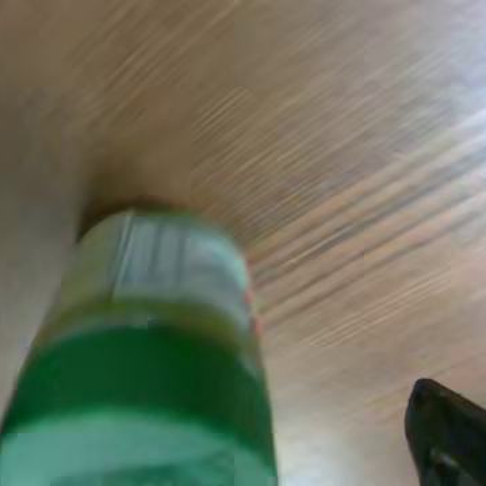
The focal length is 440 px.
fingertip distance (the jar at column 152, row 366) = 11 millimeters.
